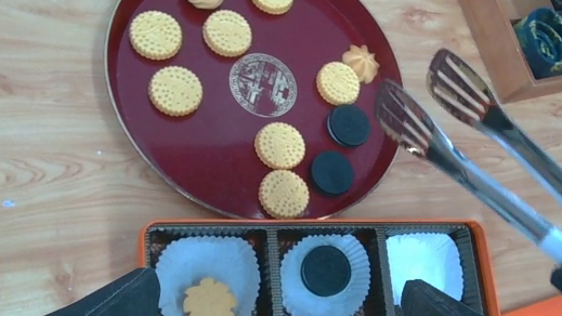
If the items were listed from top to bottom as they appear in the image, would the black cookie seen at [324, 266] come after the golden cookie seen at [155, 31]? Answer: yes
From the camera's angle, does the golden cookie seen at [155, 31] head right if it's pushed away from the black cookie seen at [324, 266]? Answer: no
Measuring distance in pixels from the image's bottom edge, which of the golden cookie seen at [155, 31] or the black cookie seen at [324, 266] is farther? Answer: the golden cookie
Which sideways direction, left or right, would not bring the gripper nearer to the golden cookie seen at [155, 31] as the camera sees it? Answer: right
